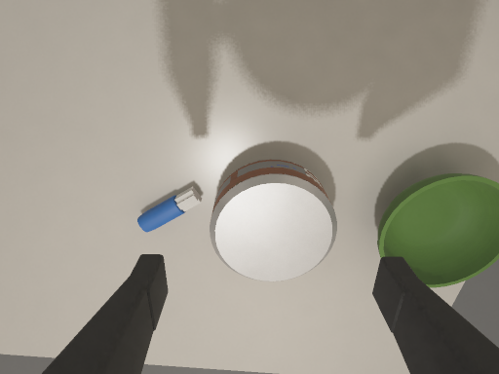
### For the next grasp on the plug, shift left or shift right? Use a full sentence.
For alignment with the plug, the direction of travel is left.

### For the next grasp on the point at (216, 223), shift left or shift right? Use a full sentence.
For alignment with the point at (216, 223), the direction of travel is left.

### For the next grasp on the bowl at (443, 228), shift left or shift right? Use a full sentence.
For alignment with the bowl, the direction of travel is right.

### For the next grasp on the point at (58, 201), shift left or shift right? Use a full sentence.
For alignment with the point at (58, 201), the direction of travel is left.

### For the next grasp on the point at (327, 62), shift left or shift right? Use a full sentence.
For alignment with the point at (327, 62), the direction of travel is right.

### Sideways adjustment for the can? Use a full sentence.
The sideways correction needed to align the end effector with the can is 0.6 cm to the right.

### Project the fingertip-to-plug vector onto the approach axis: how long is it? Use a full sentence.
The forward distance from the fingertips along the tool axis to the plug is 9.0 cm.

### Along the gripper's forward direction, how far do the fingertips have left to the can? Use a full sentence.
Measured along the approach axis, the fingertips are short of the can by 6.7 cm.

